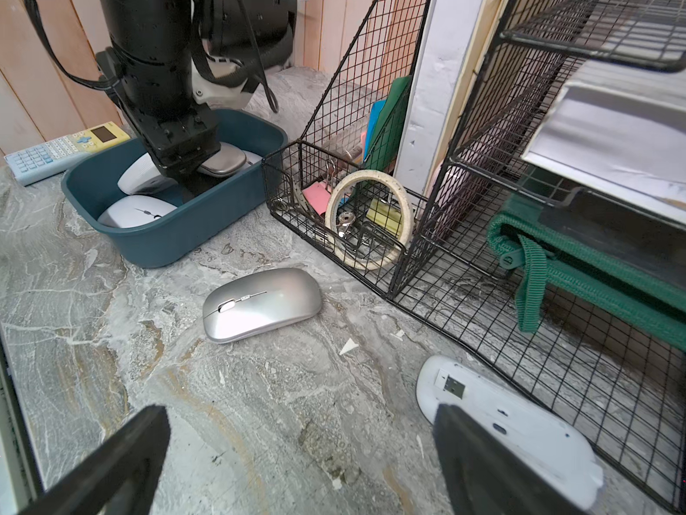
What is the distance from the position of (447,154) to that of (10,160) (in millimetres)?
617

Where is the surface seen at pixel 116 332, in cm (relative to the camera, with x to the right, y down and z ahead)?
(-21.4, 6.6, 25.0)

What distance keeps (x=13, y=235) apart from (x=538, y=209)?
54.6cm

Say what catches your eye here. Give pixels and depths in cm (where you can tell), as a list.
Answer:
- yellow-and-blue calculator (64,149): 40.0 cm
- silver mouse (261,303): 25.8 cm
- dark teal storage box (155,240): 26.7 cm
- upturned white mouse (508,421): 22.0 cm
- tape roll (368,217)

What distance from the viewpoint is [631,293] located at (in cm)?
19.9

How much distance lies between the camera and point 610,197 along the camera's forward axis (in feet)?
0.58

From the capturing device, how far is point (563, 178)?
185 millimetres

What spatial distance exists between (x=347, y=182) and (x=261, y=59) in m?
0.13

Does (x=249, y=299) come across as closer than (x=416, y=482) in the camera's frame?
No

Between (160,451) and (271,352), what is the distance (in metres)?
0.17

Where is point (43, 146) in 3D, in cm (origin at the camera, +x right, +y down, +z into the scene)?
(-48.5, -16.8, 41.0)

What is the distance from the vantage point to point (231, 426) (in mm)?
216

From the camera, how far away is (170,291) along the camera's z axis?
285mm

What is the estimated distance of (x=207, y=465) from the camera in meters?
0.20

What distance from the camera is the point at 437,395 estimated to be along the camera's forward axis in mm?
225

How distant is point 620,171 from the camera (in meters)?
0.17

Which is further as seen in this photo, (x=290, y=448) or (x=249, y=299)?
(x=249, y=299)

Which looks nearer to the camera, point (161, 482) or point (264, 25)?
point (161, 482)
